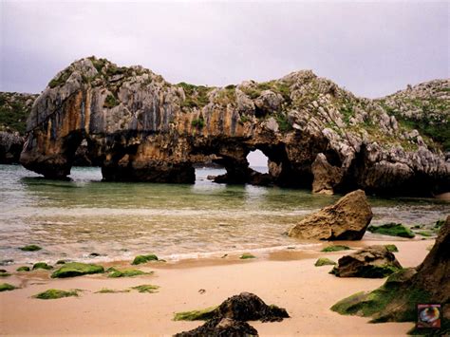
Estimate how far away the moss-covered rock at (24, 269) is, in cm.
977.3
